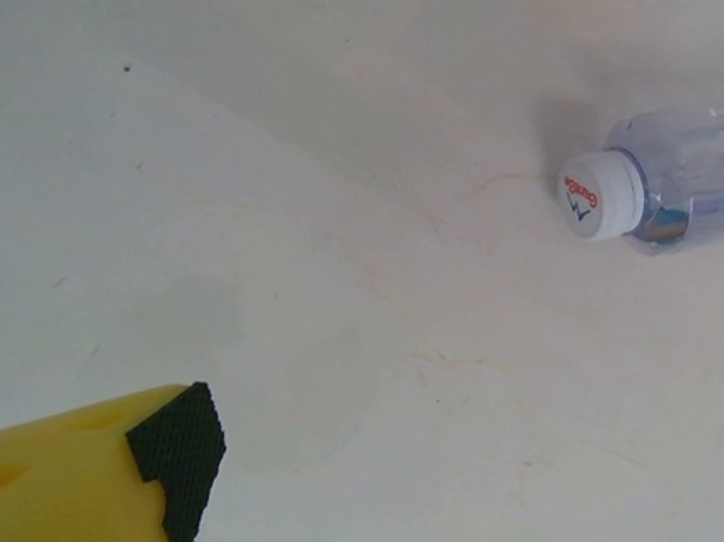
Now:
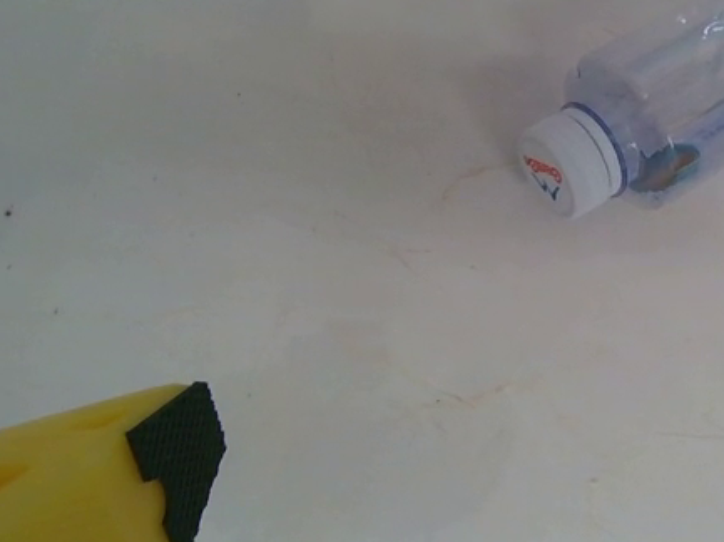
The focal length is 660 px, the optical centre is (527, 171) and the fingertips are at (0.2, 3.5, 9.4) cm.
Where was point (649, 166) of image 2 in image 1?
[661, 219]
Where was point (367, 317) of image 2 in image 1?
[391, 264]
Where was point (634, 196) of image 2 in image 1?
[636, 241]
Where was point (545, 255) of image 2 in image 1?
[550, 264]
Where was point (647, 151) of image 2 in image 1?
[668, 205]
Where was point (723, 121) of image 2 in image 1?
[716, 205]
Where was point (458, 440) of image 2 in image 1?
[433, 394]
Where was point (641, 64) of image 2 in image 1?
[685, 136]
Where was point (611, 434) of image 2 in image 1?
[554, 430]
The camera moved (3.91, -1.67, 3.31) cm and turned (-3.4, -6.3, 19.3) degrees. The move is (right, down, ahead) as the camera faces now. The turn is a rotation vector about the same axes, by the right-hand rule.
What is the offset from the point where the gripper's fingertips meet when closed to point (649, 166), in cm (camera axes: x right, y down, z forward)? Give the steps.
Same point in image 1: (661, 219)
Lens distortion: small
Corrected for the turn = (661, 219) rotated by (3.4, 6.3, -19.3) degrees = (739, 121)
Parallax in x = 739 - 649 = 90 px
Pixels from centre = 739 - 527 = 212 px
Depth = (focal length * move right - pixels from centre * move ahead) / parallax = (660 * 3.91 - 212 * 3.31) / 90 = (2580.6 - 701.72) / 90 = 1878.88 / 90 = 20.9 cm
Right of the camera = (x - centre x) * depth / focal length = (649 - 527) * 20.9 / 660 = 3.9 cm
Down from the camera = (y - centre y) * depth / focal length = (166 - 171) * 20.9 / 660 = -0.2 cm
Offset = (right, down, depth) - fingertips = (3.9, -0.2, 20.9) - (0.2, 3.5, 9.4) = (3.7, -3.7, 11.5) cm
Between the fingers? no
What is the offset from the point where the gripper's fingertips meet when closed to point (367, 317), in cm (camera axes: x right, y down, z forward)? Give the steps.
Same point in image 1: (391, 264)
Lens distortion: small
Corrected for the turn = (391, 264) rotated by (3.4, 6.3, -19.3) degrees = (496, 251)
Parallax in x = 496 - 367 = 129 px
Pixels from centre = 496 - 527 = -31 px
Depth = (focal length * move right - pixels from centre * move ahead) / parallax = (660 * 3.91 - (-31) * 3.31) / 129 = (2580.6 - (-102.61)) / 129 = 2683.21 / 129 = 20.8 cm
Right of the camera = (x - centre x) * depth / focal length = (367 - 527) * 20.8 / 660 = -5.0 cm
Down from the camera = (y - centre y) * depth / focal length = (317 - 171) * 20.8 / 660 = 4.6 cm
Offset = (right, down, depth) - fingertips = (-5.0, 4.6, 20.8) - (0.2, 3.5, 9.4) = (-5.2, 1.1, 11.4) cm
Between the fingers? no
